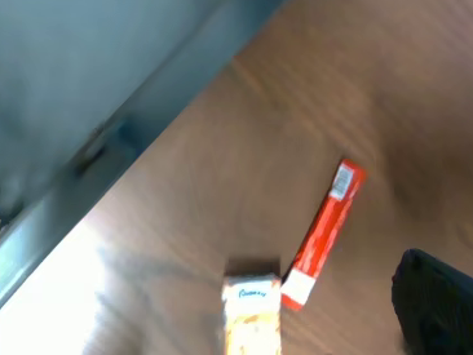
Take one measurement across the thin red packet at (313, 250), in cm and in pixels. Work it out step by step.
Physical size ≈ 15.9 cm
Opposite edges: (287, 306), (355, 165)
Apparent size = √((355 - 287)² + (306 - 165)²) = 157 px
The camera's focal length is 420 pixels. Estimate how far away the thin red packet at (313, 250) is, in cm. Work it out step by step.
Depth = focal length · physical size / apparent size = 420 · 15.9 / 157 = 42.5 cm
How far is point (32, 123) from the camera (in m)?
0.407
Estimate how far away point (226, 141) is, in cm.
43.0
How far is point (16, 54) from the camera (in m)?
0.411
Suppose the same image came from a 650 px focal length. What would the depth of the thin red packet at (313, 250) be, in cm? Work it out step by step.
Depth = focal length · physical size / apparent size = 650 · 15.9 / 157 = 65.8 cm
